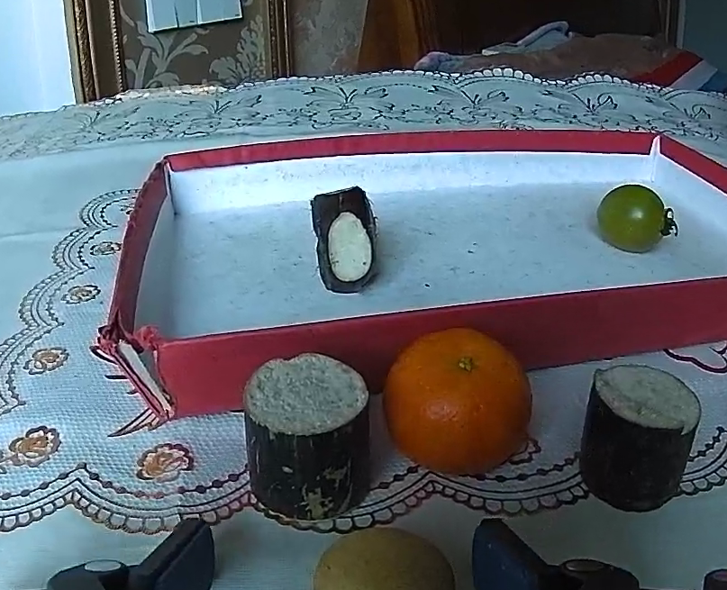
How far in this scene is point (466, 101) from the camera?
622 mm

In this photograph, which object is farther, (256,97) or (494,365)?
(256,97)

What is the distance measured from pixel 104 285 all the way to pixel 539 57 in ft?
4.205

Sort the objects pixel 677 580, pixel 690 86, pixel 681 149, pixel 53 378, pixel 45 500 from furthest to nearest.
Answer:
pixel 690 86, pixel 681 149, pixel 53 378, pixel 45 500, pixel 677 580

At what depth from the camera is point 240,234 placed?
334mm

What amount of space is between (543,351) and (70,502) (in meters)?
0.159

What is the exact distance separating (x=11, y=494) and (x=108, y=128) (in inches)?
18.12

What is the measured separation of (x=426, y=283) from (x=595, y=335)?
0.083m

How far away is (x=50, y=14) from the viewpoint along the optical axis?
30.95 inches

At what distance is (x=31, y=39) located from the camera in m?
0.795

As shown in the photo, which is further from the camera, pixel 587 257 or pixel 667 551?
pixel 587 257

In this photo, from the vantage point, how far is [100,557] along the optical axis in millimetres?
158

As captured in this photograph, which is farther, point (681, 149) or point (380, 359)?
point (681, 149)

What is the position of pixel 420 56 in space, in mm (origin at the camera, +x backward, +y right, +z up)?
(-1248, 110, 463)

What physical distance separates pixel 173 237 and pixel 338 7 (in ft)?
3.490

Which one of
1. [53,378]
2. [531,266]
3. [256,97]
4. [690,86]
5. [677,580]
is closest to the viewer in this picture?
[677,580]

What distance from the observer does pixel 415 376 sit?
0.600 feet

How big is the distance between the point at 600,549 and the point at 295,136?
40.1cm

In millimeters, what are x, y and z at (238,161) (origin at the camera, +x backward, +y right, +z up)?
(-357, -67, 73)

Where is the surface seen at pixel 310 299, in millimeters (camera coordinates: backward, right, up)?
(-277, -22, -2)

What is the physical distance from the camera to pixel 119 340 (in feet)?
0.630

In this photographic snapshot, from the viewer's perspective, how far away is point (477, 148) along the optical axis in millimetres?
387

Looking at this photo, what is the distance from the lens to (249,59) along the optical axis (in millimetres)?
1061
